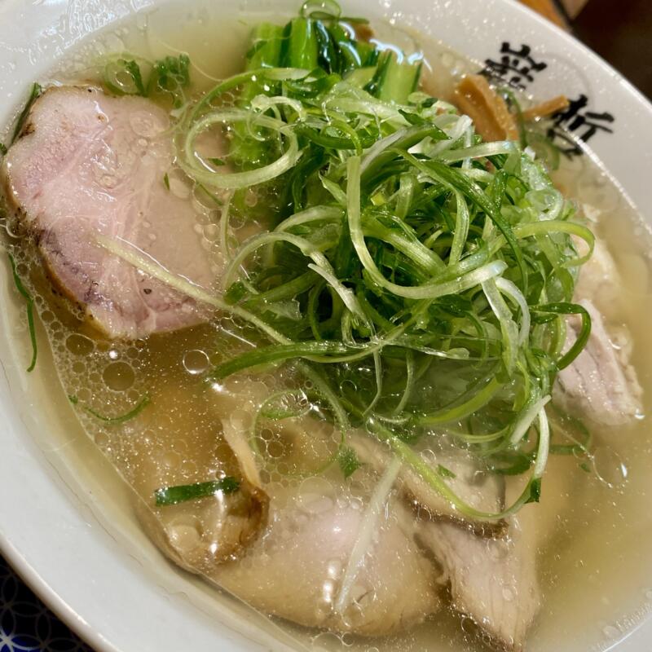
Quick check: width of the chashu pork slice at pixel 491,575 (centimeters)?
2.6
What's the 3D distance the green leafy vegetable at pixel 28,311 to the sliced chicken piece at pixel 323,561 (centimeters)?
10.0
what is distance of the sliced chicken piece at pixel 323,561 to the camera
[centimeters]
23.9
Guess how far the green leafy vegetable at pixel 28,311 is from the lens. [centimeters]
24.1
